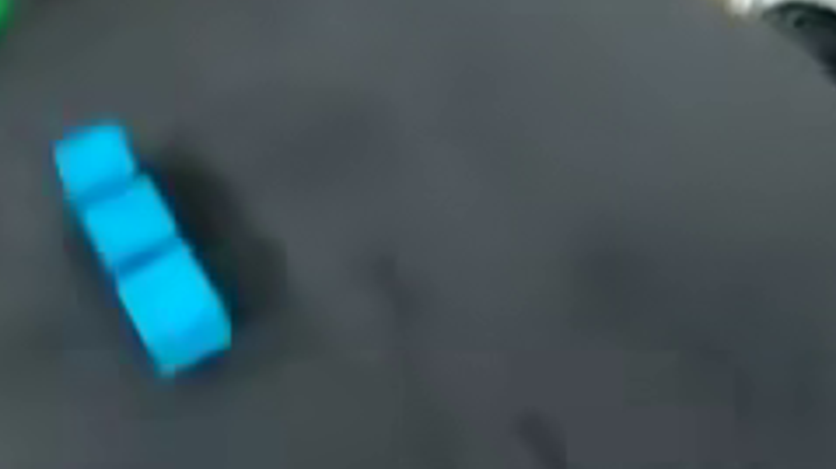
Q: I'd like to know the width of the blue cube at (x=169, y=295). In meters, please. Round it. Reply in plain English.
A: The physical width of the blue cube at (x=169, y=295) comes out to 0.03 meters.
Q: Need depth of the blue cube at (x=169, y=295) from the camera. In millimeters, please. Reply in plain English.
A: The distance from the camera to the blue cube at (x=169, y=295) is 258 millimeters.
